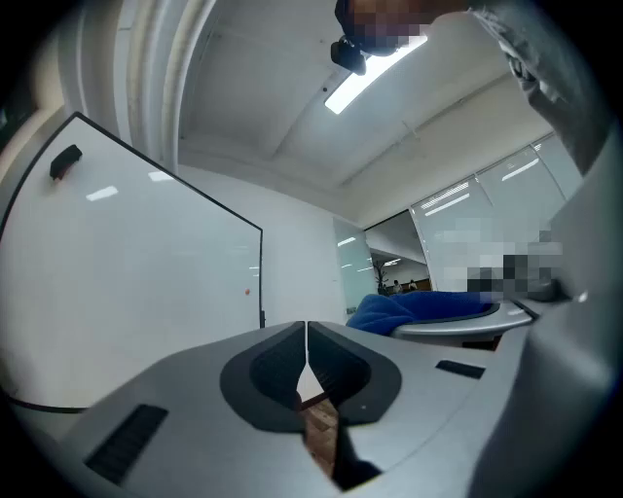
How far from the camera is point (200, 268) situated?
22.84 inches

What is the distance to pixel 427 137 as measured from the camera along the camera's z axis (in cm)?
174.9

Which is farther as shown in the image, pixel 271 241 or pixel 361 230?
pixel 361 230

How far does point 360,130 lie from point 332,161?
0.72 m

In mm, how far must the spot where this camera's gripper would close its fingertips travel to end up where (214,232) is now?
783

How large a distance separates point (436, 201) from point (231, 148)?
3.10 m

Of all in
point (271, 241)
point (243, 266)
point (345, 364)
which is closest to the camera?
point (345, 364)

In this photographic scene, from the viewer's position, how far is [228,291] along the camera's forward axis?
27.94 inches

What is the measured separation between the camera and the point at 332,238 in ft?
7.06

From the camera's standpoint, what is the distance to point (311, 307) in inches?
61.30

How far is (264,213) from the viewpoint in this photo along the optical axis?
1619 millimetres

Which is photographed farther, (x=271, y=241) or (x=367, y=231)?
(x=367, y=231)

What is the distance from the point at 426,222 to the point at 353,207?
1397mm

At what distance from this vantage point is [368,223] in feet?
8.72

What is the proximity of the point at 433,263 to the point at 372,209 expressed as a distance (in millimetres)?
1410

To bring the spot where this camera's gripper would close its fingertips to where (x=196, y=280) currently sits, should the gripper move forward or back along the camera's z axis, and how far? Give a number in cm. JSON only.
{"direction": "forward", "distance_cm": 44.1}

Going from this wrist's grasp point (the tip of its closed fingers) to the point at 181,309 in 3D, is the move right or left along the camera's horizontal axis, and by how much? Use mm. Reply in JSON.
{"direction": "left", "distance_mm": 536}

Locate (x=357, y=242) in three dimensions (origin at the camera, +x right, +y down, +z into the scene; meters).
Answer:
(0.817, -0.122, 2.481)

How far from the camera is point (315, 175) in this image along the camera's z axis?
2.60 m

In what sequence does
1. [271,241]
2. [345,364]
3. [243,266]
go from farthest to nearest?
[271,241] → [243,266] → [345,364]

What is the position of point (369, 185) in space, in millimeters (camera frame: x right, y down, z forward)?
(1149, -1265, 2626)

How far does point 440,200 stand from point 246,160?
2892mm

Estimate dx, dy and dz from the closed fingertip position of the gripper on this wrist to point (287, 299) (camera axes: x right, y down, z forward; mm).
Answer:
(-242, 450, 1326)

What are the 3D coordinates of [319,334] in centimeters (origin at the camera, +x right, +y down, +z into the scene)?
(0.6, 5.3, 8.4)

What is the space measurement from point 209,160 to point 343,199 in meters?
2.39

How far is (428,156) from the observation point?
1.80 meters

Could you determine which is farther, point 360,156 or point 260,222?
point 360,156
